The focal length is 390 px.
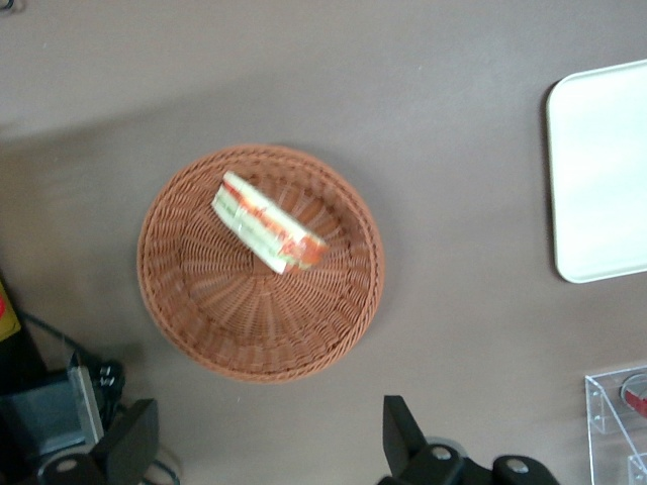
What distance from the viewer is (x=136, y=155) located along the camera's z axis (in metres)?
0.478

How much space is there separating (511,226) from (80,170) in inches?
21.56

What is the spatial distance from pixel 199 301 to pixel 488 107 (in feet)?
1.413

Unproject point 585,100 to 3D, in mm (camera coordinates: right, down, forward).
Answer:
(321, -182, 481)

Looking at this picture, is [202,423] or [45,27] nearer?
[45,27]

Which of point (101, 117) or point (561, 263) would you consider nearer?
point (101, 117)

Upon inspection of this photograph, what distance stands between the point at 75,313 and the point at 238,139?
313 millimetres

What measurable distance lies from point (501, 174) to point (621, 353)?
0.310m

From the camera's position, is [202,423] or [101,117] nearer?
[101,117]

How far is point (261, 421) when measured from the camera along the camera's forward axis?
0.545m

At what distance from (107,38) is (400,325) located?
503 mm

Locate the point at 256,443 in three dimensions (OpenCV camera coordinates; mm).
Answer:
(-99, 276, 550)

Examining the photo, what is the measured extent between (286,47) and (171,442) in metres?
0.545

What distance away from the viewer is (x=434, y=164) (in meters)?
0.491

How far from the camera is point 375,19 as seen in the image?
0.459 m

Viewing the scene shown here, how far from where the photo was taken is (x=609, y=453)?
57.0 cm

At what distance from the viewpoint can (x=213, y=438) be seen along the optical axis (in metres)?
0.547

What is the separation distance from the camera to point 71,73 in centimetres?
45.9

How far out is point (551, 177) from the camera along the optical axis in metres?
0.497

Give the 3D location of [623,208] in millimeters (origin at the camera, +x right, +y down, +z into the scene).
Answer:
(386, -51, 506)

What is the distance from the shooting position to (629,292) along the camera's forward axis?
52.8cm
